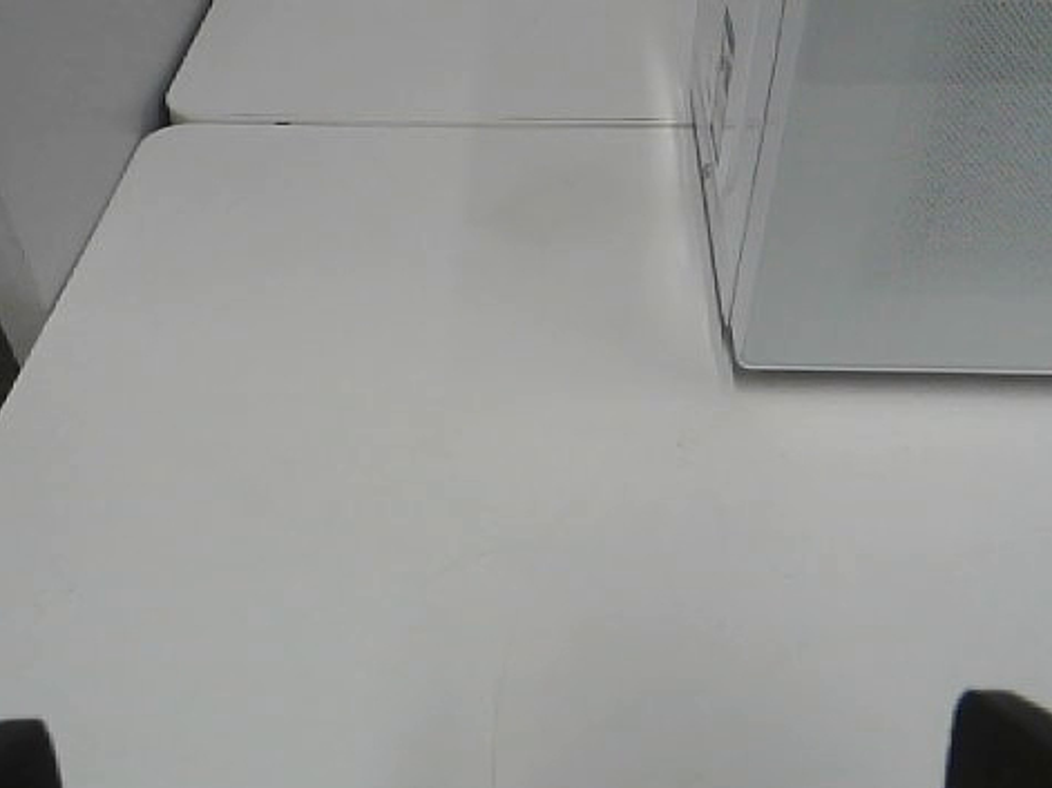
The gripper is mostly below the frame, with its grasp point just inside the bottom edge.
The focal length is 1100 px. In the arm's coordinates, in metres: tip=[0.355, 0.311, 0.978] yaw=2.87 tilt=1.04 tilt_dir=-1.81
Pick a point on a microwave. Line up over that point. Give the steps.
Microwave: pixel (970, 177)
Going straight down, the gripper lands: below the picture
Error right in the picture ~ 0.186 m
Error up in the picture ~ 0.325 m
Picture right, in the arm's axes = (cos(yaw), sin(yaw)) = (cos(2.87), sin(2.87)) = (-0.963, 0.268)
Picture up, in the arm's axes = (-sin(yaw), cos(yaw)) = (-0.268, -0.963)
Move = error right * picture right + error up * picture up = 0.186 * (-0.963, 0.268) + 0.325 * (-0.268, -0.963) = (-0.266, -0.263) m
Target = tip + move = (0.355, 0.311) + (-0.266, -0.263) = (0.089, 0.048) m
Length of the move = sqrt((-0.266)**2 + (-0.263)**2) = 0.374 m
Lined up before moving (within 0.02 m)? 0.374 >= 0.02, so no
